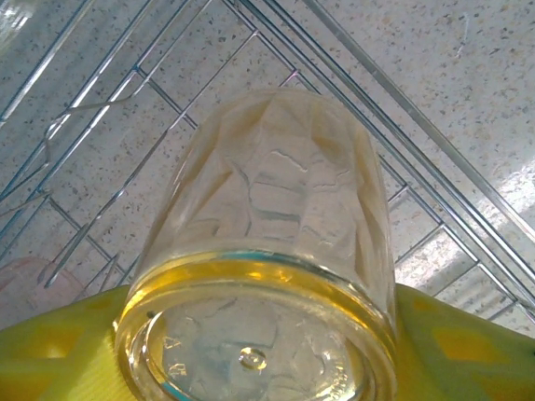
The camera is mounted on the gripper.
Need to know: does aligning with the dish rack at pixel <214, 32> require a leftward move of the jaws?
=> yes
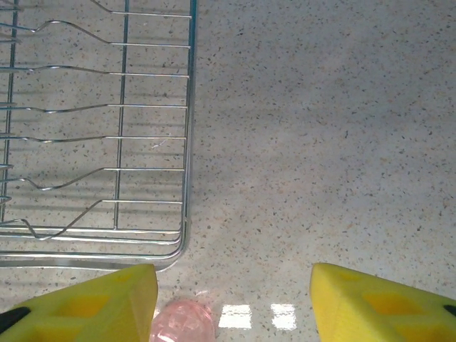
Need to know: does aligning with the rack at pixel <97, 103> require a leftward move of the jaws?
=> yes
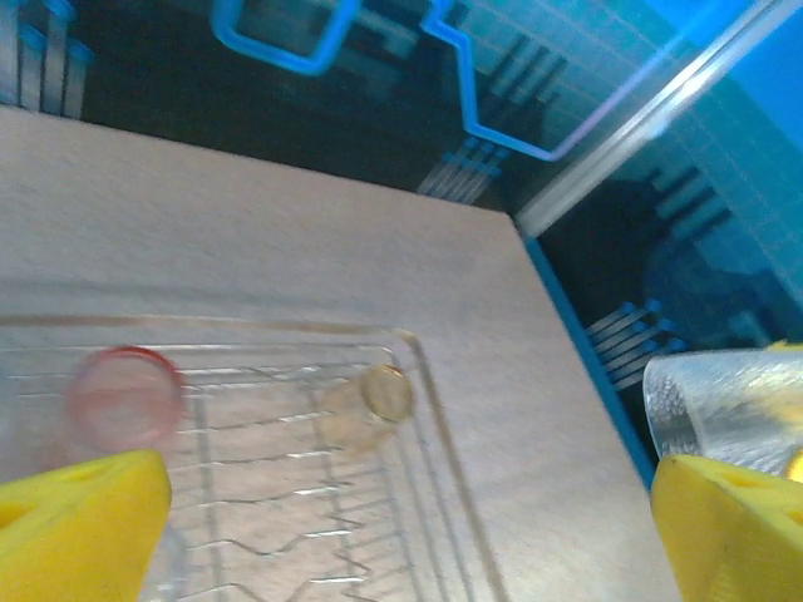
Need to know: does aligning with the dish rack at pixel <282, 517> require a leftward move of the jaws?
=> yes
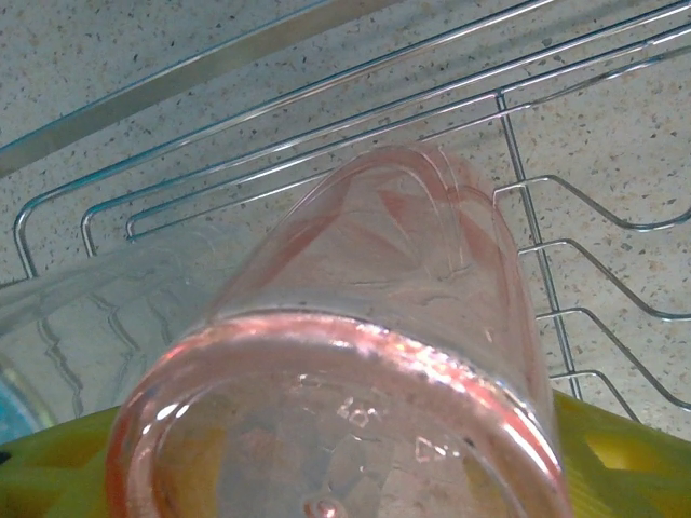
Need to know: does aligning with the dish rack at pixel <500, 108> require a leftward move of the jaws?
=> no
